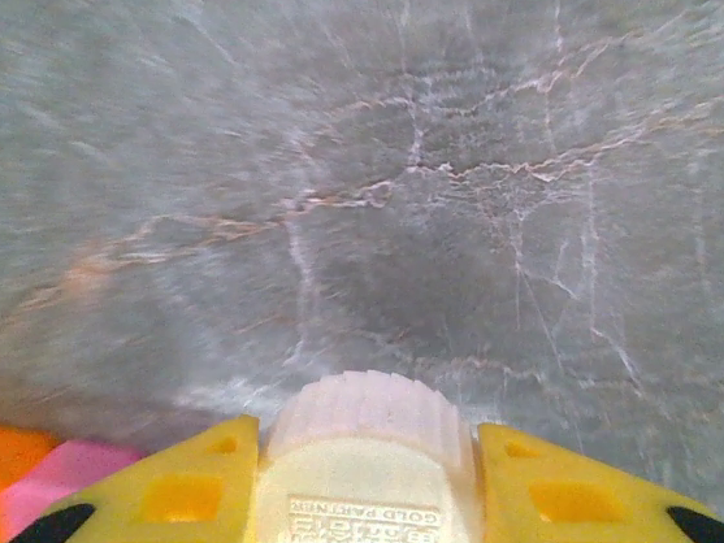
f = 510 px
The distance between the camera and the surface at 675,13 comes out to 0.099m.
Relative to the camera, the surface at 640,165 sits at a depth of 0.109m.
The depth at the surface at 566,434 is 0.132m.
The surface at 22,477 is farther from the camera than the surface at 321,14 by 0.032m.
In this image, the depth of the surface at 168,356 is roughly 0.144m.
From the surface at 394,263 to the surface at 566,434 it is 0.065m.
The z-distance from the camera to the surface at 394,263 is 0.125m.
